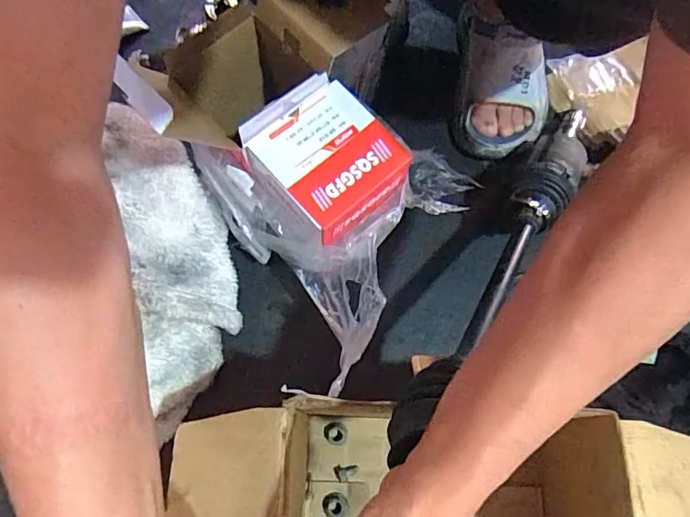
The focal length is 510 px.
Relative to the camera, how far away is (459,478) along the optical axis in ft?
0.906

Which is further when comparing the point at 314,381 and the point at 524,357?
the point at 314,381

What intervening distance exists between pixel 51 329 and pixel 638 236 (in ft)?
0.939

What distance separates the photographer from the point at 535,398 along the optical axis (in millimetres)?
274

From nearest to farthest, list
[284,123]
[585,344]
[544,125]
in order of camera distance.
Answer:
[585,344], [284,123], [544,125]

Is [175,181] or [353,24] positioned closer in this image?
[353,24]

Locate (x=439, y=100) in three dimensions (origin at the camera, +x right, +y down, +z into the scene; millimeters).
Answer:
(146, -245, 787)

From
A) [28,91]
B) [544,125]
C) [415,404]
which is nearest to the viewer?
[28,91]

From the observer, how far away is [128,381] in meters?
0.266

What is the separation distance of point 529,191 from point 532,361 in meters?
0.364

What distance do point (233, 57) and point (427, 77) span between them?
1.175 feet

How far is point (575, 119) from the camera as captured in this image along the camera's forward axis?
0.714 meters

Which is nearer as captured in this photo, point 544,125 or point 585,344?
point 585,344

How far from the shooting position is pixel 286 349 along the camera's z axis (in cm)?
63.1

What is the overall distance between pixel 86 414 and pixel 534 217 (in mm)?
487

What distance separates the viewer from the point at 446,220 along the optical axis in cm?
67.6

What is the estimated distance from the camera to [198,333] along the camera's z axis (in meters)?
0.553

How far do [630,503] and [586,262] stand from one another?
0.243 meters

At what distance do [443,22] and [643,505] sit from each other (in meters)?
0.682

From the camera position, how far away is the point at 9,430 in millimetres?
229

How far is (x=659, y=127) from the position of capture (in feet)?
0.854

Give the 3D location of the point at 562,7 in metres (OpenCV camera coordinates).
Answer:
(0.224, -0.259, 0.523)

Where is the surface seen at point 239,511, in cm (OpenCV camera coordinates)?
(-8.0, 19.3, 38.6)
